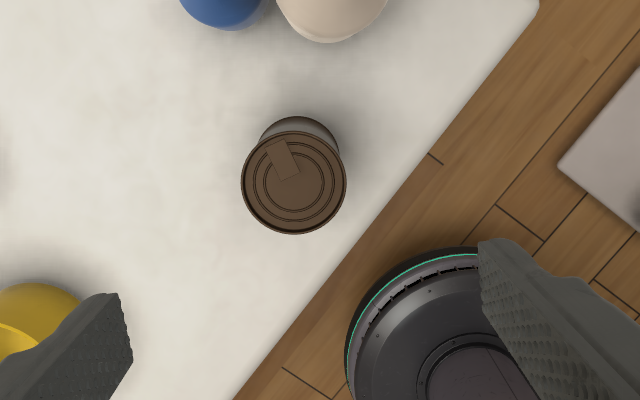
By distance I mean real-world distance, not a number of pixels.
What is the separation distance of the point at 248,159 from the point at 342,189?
6.3 cm

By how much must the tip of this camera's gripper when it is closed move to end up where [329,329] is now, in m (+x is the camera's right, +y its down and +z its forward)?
(0.027, 0.252, 1.104)

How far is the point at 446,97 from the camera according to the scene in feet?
1.51

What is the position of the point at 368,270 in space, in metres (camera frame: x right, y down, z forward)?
(0.104, 0.151, 1.256)

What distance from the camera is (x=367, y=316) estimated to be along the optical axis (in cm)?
104.7

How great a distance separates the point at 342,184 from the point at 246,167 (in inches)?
2.45

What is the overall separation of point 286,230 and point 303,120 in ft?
0.32

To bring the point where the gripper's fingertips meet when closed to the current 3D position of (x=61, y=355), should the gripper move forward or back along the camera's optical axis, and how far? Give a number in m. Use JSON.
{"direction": "back", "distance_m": 0.041}

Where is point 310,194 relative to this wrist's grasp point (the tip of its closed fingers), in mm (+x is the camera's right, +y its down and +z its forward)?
(0, -35, 196)

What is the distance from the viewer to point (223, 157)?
0.47m

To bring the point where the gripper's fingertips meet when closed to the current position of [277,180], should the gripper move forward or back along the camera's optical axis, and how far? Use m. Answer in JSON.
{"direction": "forward", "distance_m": 0.193}

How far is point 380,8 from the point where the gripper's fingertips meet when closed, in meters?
0.20

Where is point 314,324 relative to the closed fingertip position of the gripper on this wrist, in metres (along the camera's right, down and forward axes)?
(-0.006, 0.240, 1.101)

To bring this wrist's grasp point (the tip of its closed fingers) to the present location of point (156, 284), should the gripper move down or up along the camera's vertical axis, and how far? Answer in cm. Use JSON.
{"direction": "down", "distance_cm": 3.9}

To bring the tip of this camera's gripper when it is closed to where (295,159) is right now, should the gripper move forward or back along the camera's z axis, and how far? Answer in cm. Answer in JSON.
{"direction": "forward", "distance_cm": 19.0}

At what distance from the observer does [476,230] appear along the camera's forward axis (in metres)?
1.24

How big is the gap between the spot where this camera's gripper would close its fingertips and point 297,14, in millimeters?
192

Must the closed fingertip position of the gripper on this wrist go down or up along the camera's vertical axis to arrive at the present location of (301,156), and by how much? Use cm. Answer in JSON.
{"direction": "up", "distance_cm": 6.0}

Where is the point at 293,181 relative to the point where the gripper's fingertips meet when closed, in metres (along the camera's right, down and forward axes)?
(-0.011, -0.044, 0.194)

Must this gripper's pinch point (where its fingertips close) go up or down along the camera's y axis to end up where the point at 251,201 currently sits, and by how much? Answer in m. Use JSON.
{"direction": "up", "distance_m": 0.031}
